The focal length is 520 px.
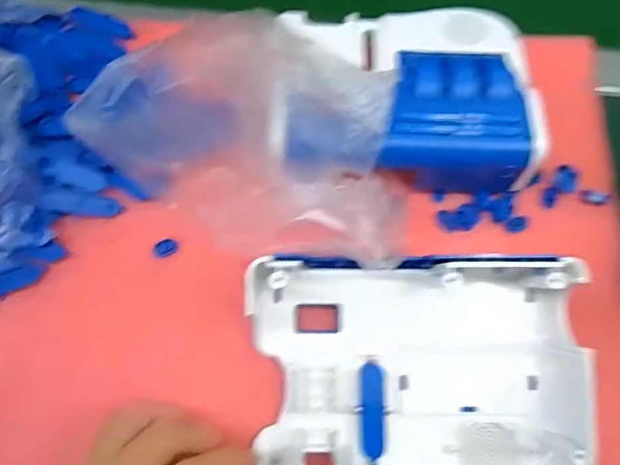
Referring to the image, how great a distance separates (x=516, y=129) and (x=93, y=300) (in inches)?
11.86

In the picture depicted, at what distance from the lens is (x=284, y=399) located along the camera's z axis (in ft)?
1.05

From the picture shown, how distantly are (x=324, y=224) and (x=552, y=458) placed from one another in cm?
18.6

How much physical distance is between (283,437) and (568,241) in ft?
0.76

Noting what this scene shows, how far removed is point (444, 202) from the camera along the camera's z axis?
0.38 meters

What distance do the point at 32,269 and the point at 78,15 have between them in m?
0.22

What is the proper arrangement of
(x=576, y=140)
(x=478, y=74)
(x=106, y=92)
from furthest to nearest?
(x=576, y=140) > (x=478, y=74) > (x=106, y=92)

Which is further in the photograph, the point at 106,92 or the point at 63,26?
the point at 63,26

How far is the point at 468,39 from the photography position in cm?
38.3

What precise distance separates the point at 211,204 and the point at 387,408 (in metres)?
0.17

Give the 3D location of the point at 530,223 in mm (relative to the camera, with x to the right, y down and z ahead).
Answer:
(154, -7, 370)

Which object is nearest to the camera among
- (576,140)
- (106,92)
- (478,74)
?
(106,92)

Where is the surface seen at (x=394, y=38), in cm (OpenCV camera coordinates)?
(6.1, -14.1, 38.0)

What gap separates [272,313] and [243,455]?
8.8 cm

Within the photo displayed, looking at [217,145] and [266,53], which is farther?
[217,145]

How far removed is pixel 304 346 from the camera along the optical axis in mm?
326

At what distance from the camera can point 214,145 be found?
1.132 feet

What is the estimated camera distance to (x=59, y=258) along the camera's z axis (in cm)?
35.0

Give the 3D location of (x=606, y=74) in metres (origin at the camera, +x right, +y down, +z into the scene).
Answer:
(0.591, -0.316, 1.052)

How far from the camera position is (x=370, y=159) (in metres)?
0.33

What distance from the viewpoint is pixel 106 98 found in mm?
302

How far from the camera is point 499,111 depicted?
1.104 feet

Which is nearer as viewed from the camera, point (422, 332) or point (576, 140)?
point (422, 332)
